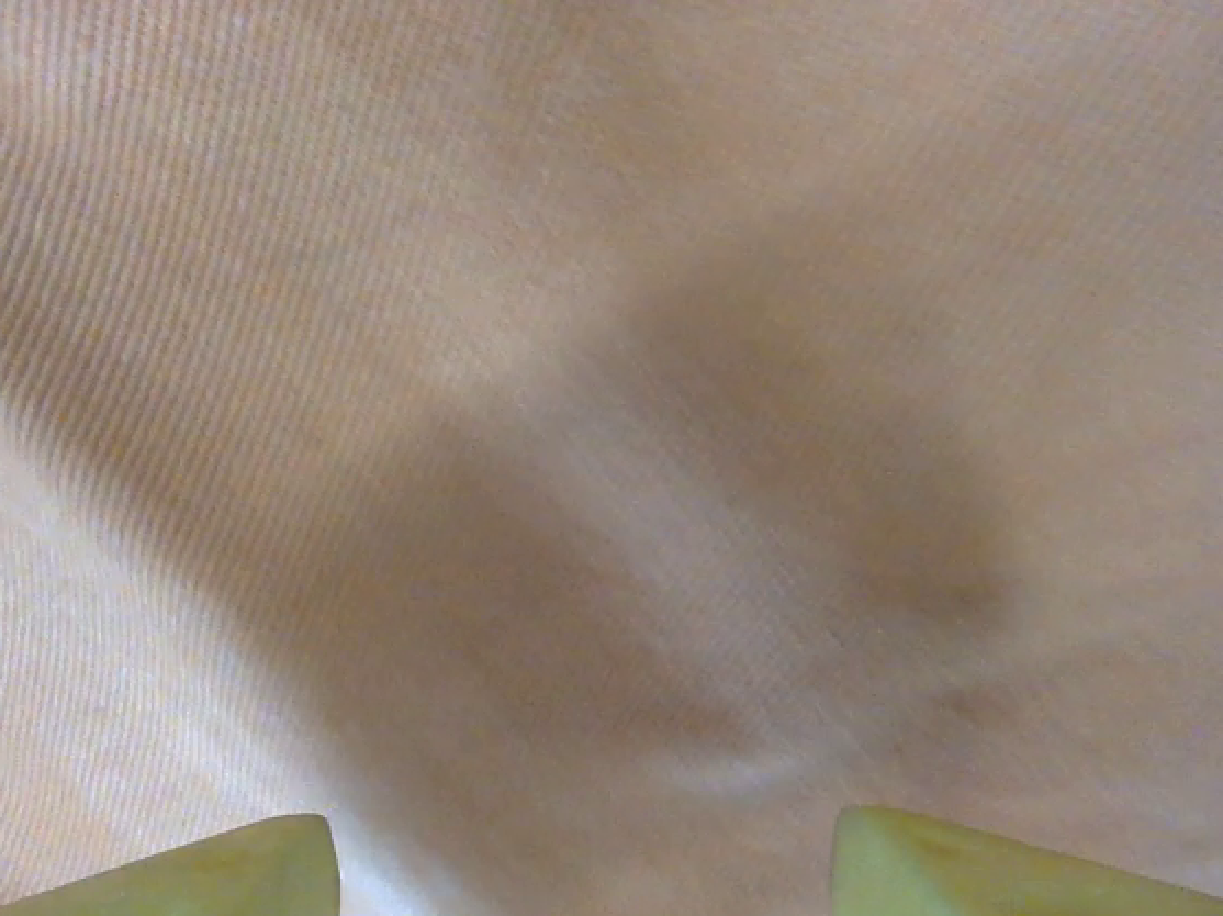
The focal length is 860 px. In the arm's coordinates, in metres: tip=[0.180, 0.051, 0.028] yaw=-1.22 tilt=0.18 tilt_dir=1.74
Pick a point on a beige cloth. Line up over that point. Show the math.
Beige cloth: at (571, 449)
Going straight down, the gripper lands at: (609, 749)
Error right in the picture ≈ -0.004 m
Error up in the picture ≈ 0.041 m
Picture right, in the arm's axes = (cos(yaw), sin(yaw)) = (cos(-1.22), sin(-1.22)) = (0.344, -0.939)
Picture up, in the arm's axes = (-sin(yaw), cos(yaw)) = (0.939, 0.344)
Move = error right × picture right + error up × picture up = -0.004 × (0.344, -0.939) + 0.041 × (0.939, 0.344) = (0.037, 0.018) m
New position = tip + move = (0.180, 0.051) + (0.037, 0.018) = (0.217, 0.069) m
Length of the move = √(0.037² + 0.018²) = 0.041 m
Lined up already (within 0.02 m)? 0.041 ≥ 0.02, so no
